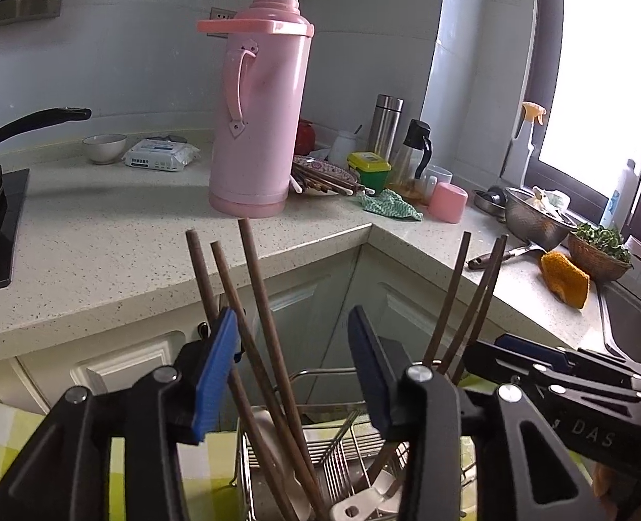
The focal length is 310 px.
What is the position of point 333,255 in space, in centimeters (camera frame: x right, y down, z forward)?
(2.3, -0.8, 55.4)

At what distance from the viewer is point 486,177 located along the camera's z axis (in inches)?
35.43

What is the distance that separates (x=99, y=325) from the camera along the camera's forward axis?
0.852 ft

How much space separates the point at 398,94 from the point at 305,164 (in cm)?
30.2

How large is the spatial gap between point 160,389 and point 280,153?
42.6 cm

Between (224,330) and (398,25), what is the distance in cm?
83.1

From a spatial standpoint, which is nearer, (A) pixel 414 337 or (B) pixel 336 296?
(A) pixel 414 337

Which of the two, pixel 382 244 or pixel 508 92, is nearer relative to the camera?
pixel 382 244

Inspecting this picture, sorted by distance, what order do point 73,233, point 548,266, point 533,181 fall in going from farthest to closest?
point 533,181
point 548,266
point 73,233

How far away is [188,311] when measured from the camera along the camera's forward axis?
1.251 feet

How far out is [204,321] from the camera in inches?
16.42

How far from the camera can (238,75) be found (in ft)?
1.08

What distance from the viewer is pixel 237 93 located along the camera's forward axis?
35.1 centimetres

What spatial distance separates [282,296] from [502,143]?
2.741 ft

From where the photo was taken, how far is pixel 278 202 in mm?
490

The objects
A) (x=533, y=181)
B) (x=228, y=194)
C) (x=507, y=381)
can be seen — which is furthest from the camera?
(x=533, y=181)

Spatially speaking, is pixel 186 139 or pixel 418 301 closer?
pixel 418 301

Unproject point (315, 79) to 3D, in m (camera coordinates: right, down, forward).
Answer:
(-0.005, -0.554, 0.846)

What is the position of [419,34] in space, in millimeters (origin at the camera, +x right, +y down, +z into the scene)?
(256, -537, 582)

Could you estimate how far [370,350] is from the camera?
0.10 meters

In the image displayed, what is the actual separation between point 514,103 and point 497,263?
2.997 ft

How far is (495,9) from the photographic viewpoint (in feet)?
2.13

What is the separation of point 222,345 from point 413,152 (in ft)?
2.06
